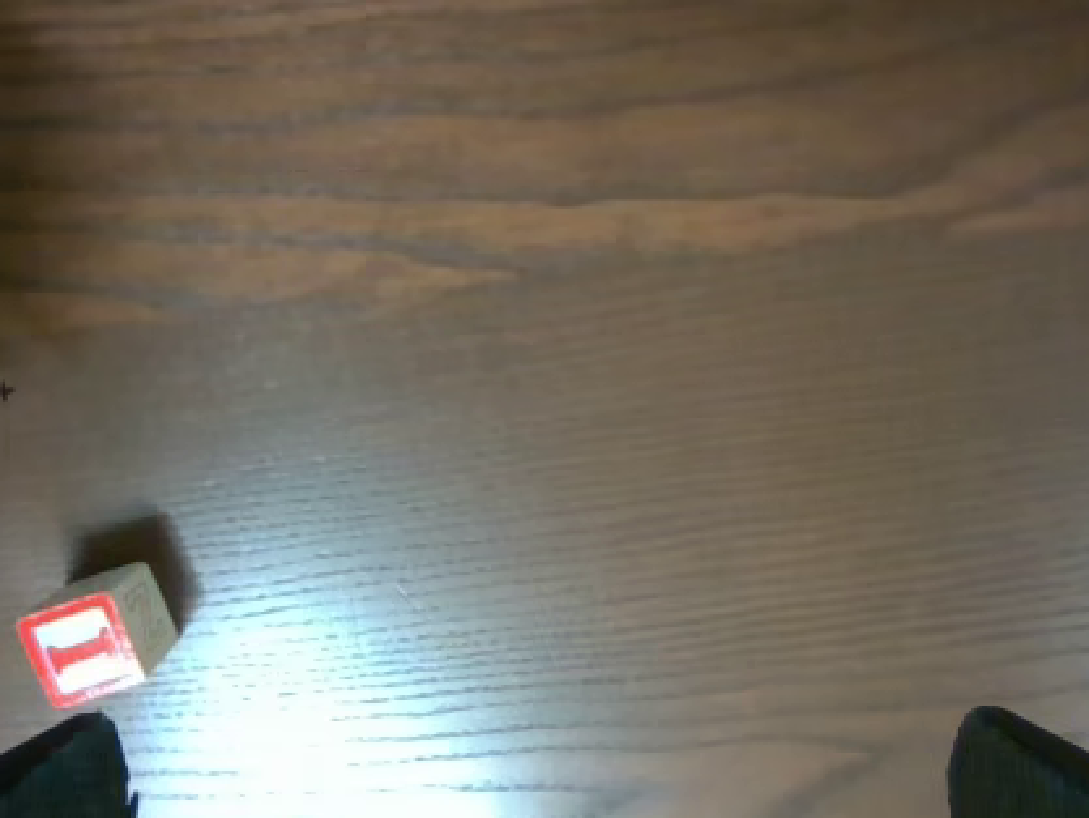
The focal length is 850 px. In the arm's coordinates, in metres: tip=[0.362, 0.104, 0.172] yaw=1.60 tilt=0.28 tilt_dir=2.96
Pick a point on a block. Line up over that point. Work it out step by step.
Block: pixel (100, 631)
Where the gripper would land: (493, 489)
Gap right in the picture ≈ -0.115 m
Gap up in the picture ≈ -0.037 m
Picture right, in the arm's axes = (cos(yaw), sin(yaw)) = (cos(1.60), sin(1.60)) = (-0.029, 1.000)
Picture up, in the arm's axes = (-sin(yaw), cos(yaw)) = (-1.000, -0.029)
Move = gap right · picture right + gap up · picture up = -0.115 · (-0.029, 1.000) + (-0.037) · (-1.000, -0.029) = (0.040, -0.114) m
New position = tip + move = (0.362, 0.104) + (0.040, -0.114) = (0.402, -0.010) m
Distance to move = √(0.040² + (-0.114)²) = 0.121 m
Already lined up (within 0.02 m)? 0.121 ≥ 0.02, so no
